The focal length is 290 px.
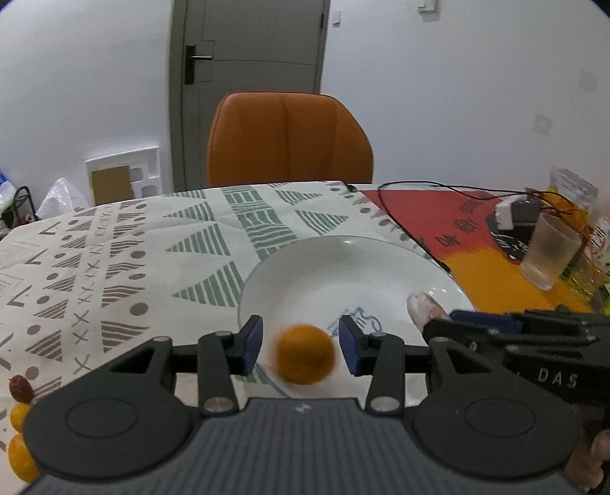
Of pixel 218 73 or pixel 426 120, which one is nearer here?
pixel 426 120

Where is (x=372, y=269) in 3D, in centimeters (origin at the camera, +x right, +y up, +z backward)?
(7.4, -1.5, -29.3)

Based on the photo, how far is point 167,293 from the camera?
257 mm

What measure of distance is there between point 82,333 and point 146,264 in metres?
0.113

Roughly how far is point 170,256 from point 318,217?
8.37 inches

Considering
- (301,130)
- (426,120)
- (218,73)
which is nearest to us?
(301,130)

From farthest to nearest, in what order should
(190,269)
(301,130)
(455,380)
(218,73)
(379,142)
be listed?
(218,73) → (379,142) → (301,130) → (190,269) → (455,380)

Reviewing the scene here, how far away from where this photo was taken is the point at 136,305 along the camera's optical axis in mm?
236

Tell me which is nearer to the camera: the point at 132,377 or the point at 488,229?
the point at 132,377

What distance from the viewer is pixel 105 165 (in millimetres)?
1268

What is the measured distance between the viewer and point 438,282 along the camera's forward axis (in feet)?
0.866

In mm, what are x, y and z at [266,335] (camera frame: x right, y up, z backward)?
(-27, -61, -208)

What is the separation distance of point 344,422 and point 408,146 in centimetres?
115.6

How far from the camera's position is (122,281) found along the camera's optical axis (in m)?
0.255

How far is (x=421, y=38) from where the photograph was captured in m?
0.769

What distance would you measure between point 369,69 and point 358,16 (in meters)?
0.340

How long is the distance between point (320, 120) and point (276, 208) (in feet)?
1.534

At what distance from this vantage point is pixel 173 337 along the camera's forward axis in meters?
0.217

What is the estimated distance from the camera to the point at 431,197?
56.0 cm

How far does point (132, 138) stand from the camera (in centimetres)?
128.8

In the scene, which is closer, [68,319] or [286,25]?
[68,319]

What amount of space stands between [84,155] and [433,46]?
1.797 m

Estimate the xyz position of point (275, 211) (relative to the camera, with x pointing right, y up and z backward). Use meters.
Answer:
(-0.039, 0.063, -0.407)
